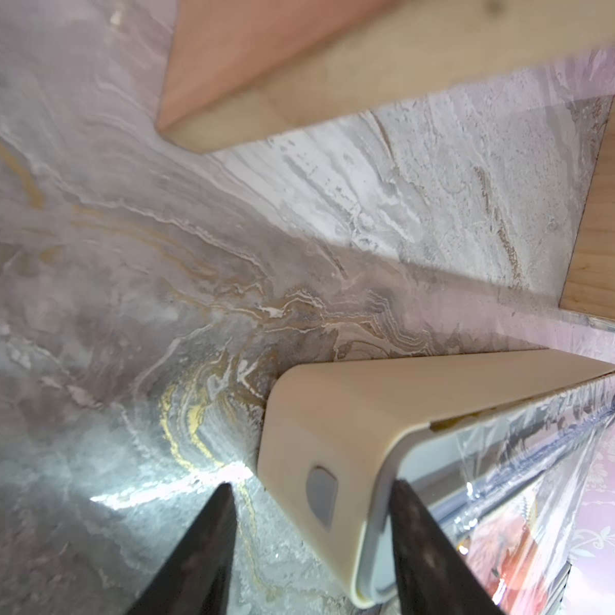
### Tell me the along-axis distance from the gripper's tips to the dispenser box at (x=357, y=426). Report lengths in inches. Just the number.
0.5

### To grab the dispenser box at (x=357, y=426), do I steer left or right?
right

